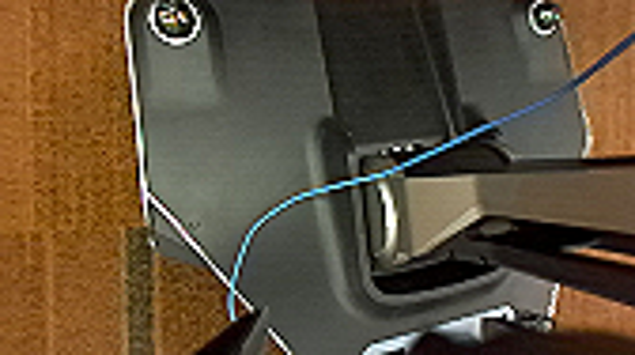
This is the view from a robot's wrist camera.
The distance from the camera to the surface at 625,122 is 38 in.
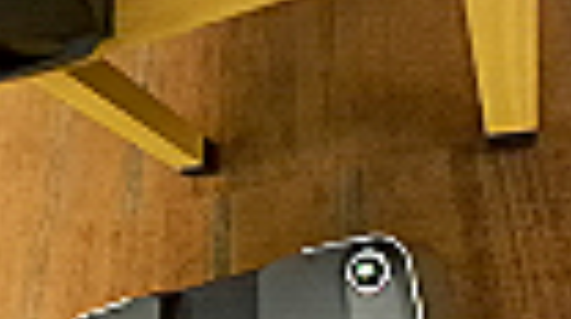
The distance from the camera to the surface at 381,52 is 44 in.
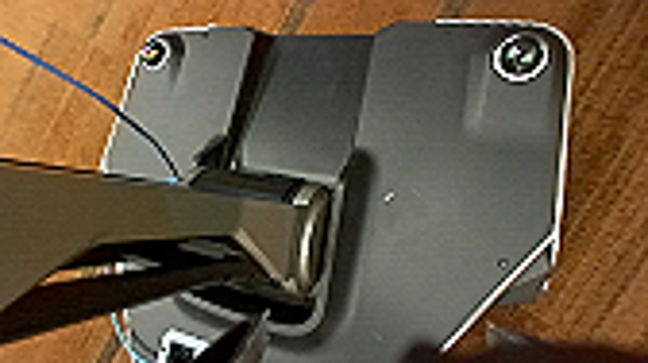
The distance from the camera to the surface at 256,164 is 20 in.
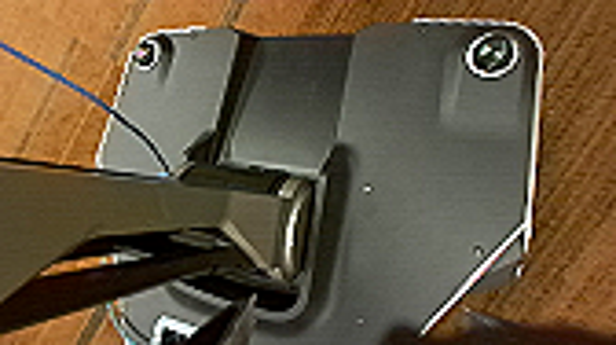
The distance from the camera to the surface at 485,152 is 15 in.
